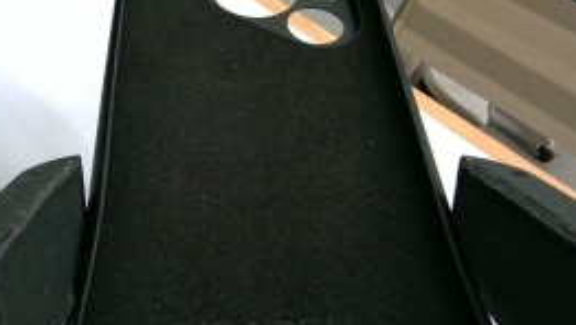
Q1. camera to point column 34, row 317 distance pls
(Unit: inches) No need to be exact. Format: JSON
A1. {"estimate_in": 3}

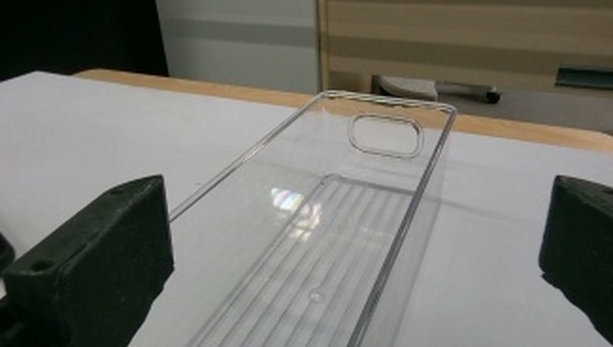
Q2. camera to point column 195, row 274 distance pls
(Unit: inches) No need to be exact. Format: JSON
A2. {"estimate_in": 8}

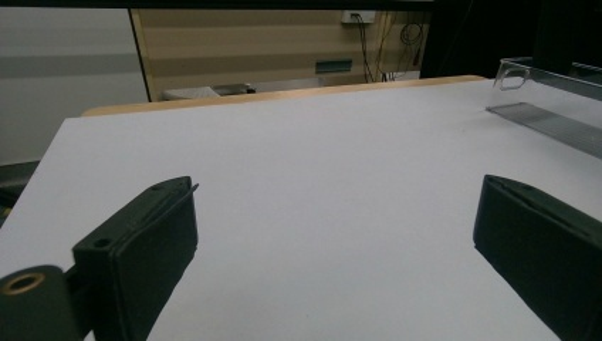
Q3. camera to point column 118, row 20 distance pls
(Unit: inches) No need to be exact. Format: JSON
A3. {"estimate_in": 45}

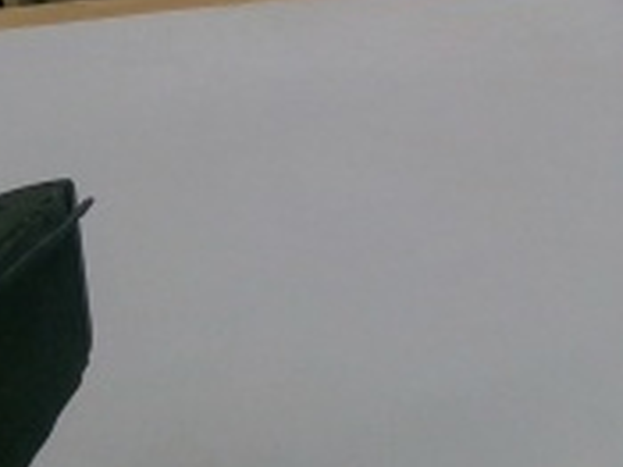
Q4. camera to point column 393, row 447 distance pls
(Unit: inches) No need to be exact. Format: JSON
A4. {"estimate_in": 8}

